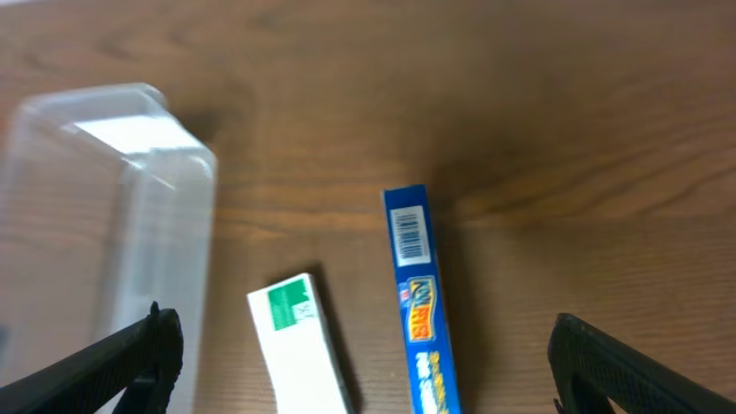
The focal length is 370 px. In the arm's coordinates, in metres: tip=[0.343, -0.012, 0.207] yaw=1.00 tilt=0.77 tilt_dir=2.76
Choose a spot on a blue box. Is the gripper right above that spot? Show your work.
Blue box: at (432, 383)
Spot straight below the gripper: (403, 336)
Offset right in the image ≈ 0.015 m
Offset up in the image ≈ -0.023 m
Image right, in the arm's axes = (cos(yaw), sin(yaw)) = (cos(1.00), sin(1.00)) = (0.540, 0.841)
Image up, in the arm's axes = (-sin(yaw), cos(yaw)) = (-0.841, 0.540)
Move = offset right × image right + offset up × image up = 0.015 × (0.540, 0.841) + (-0.023) × (-0.841, 0.540) = (0.027, 0.000) m
Target = tip + move = (0.343, -0.012) + (0.027, 0.000) = (0.370, -0.012) m
Length of the move = √(0.027² + 0.000²) = 0.027 m
Lined up (within 0.02 m)? 0.027 ≥ 0.02, so no
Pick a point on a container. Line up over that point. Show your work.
Container: at (108, 171)
Spot straight below the gripper: (403, 336)
Offset right in the image ≈ -0.315 m
Offset up in the image ≈ 0.160 m
Image right, in the arm's axes = (cos(yaw), sin(yaw)) = (cos(1.00), sin(1.00)) = (0.540, 0.841)
Image up, in the arm's axes = (-sin(yaw), cos(yaw)) = (-0.841, 0.540)
Move = offset right × image right + offset up × image up = -0.315 × (0.540, 0.841) + 0.160 × (-0.841, 0.540) = (-0.305, -0.179) m
Target = tip + move = (0.343, -0.012) + (-0.305, -0.179) = (0.038, -0.191) m
Length of the move = √((-0.305)² + (-0.179)²) = 0.354 m
Lined up before moving (within 0.02 m)? 0.354 ≥ 0.02, so no
